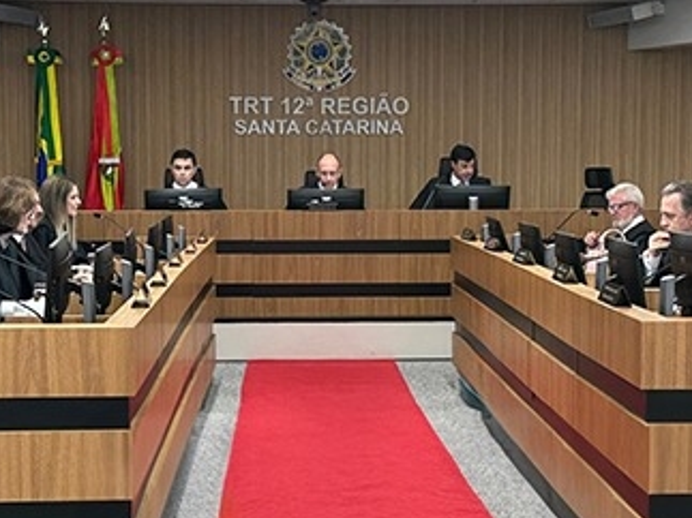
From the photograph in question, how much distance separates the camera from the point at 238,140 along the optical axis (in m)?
14.5

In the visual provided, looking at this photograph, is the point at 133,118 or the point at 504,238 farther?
the point at 133,118

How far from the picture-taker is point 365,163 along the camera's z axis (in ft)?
47.9

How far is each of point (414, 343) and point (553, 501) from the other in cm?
404

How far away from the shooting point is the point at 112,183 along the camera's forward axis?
13947 millimetres

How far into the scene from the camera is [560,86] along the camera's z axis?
14.6 m

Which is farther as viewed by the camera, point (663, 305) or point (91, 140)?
point (91, 140)

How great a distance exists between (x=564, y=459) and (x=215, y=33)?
9827 mm

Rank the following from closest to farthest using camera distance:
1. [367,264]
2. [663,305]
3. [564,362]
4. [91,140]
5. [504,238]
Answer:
[663,305] → [564,362] → [504,238] → [367,264] → [91,140]

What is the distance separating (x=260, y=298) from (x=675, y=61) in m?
7.04

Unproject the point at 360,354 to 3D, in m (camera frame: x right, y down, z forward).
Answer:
(0.11, 0.70, 9.66)

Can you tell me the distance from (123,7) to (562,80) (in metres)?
4.93

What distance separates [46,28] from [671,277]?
10.7 metres

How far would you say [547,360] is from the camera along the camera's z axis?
226 inches

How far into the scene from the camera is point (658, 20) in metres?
13.7

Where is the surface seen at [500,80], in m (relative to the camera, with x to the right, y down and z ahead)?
(1.73, -2.00, 14.58)

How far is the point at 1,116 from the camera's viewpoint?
14.1 meters

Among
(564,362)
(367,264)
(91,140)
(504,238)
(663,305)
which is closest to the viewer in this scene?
(663,305)

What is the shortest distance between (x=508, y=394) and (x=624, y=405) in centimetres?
224

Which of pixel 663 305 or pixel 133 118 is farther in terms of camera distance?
pixel 133 118

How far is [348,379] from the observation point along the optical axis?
8855 millimetres

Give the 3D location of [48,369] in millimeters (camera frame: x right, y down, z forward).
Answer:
(-936, 346, 4105)

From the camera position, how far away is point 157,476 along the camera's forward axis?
4988 mm
